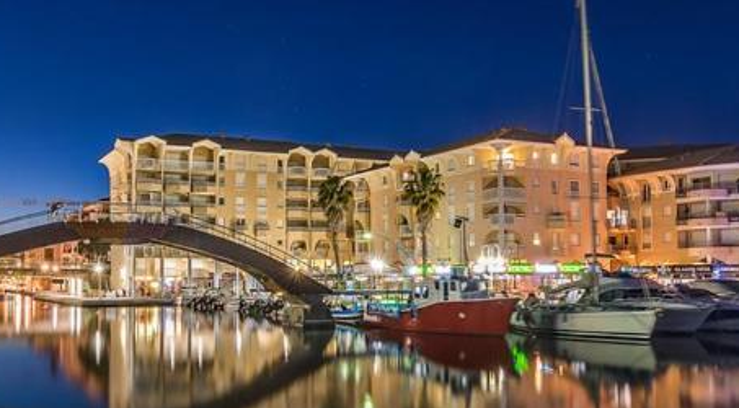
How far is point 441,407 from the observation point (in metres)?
27.2

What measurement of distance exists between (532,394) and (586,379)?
14.5 ft

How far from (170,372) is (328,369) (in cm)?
565

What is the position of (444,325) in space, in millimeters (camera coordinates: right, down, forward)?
(3938, 6380, 54047)

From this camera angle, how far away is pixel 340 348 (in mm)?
46528

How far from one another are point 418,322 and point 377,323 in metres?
3.32

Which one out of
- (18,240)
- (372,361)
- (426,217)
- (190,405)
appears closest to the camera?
(190,405)

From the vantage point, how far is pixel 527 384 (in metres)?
32.1

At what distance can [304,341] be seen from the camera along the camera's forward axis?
50.3 meters

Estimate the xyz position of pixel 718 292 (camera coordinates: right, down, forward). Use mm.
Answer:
(20646, 5214, 60929)

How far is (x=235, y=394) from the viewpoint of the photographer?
30059 millimetres

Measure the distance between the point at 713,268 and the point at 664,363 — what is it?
45.0 meters

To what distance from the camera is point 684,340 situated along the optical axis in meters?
50.0

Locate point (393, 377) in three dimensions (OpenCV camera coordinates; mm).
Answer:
(804, 5803, 34392)

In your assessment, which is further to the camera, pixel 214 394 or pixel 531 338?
pixel 531 338

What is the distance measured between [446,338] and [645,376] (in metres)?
19.3

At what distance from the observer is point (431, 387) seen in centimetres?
3158

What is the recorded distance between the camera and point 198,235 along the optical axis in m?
51.2

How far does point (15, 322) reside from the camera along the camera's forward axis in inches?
2777

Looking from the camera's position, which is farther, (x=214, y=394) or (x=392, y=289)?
(x=392, y=289)

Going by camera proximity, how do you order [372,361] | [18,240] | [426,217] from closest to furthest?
[372,361]
[18,240]
[426,217]

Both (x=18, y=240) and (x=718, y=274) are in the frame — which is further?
(x=718, y=274)

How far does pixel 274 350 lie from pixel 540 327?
15057 millimetres
